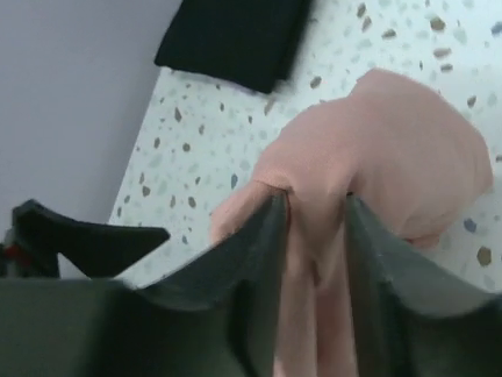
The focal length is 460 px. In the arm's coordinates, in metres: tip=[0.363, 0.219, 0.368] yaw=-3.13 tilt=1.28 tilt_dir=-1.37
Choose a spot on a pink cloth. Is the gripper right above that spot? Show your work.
Pink cloth: at (370, 146)
Spot straight below the gripper: (314, 201)
Error right in the picture ≈ 0.010 m
Error up in the picture ≈ 0.023 m
Picture right, in the arm's axes = (cos(yaw), sin(yaw)) = (cos(-3.13), sin(-3.13)) = (-1.000, -0.012)
Picture up, in the arm's axes = (-sin(yaw), cos(yaw)) = (0.012, -1.000)
Move = error right × picture right + error up × picture up = 0.010 × (-1.000, -0.012) + 0.023 × (0.012, -1.000) = (-0.010, -0.023) m
Target = tip + move = (0.363, 0.219) + (-0.010, -0.023) = (0.353, 0.196) m
Distance to move = √((-0.010)² + (-0.023)²) = 0.025 m
Lined up (within 0.02 m)? 0.025 ≥ 0.02, so no
